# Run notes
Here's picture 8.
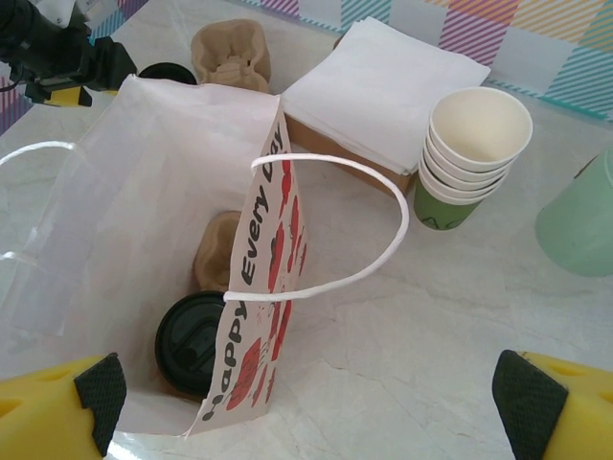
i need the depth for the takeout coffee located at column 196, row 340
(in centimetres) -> 32 cm
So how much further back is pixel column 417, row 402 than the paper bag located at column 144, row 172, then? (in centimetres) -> 9 cm
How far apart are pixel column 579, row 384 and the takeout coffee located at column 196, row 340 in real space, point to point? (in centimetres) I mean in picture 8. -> 30 cm
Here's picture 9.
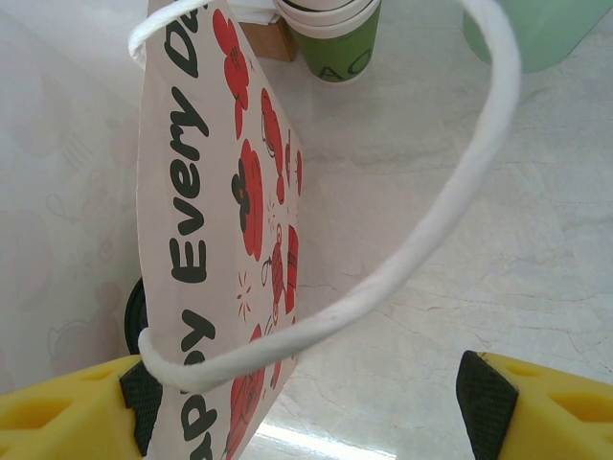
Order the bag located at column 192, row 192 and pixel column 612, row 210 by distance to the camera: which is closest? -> the bag located at column 192, row 192
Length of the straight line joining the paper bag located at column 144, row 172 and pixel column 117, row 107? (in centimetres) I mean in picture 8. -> 6 cm
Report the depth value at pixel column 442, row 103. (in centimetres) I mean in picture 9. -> 35 cm
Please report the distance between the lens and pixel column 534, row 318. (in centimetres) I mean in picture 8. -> 42 cm
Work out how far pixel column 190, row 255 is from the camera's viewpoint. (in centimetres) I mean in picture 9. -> 11 cm
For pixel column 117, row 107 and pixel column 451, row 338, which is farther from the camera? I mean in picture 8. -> pixel column 451, row 338
